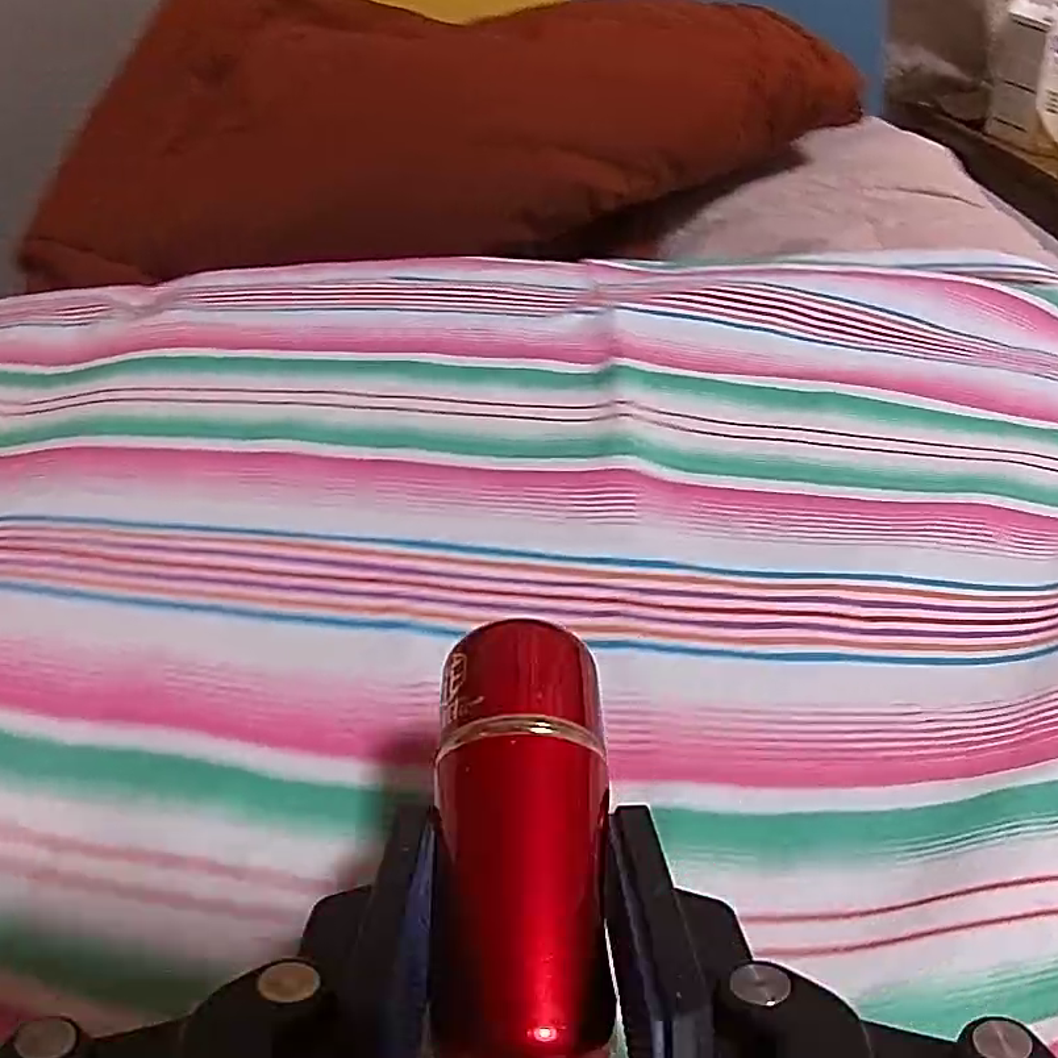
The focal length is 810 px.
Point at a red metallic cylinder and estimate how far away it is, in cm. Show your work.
Pixel: (521, 854)
Edges: (437, 856), (603, 856)
Apparent size = 603 - 437 = 166 px
Real size ≈ 2.3 cm
Depth = focal length · real size / apparent size = 810 · 2.3 / 166 = 11.2 cm
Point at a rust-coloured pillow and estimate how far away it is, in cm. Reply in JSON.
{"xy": [420, 130], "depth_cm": 40.1}
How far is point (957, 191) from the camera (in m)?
0.48
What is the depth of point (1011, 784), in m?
0.17
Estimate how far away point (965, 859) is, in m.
0.15
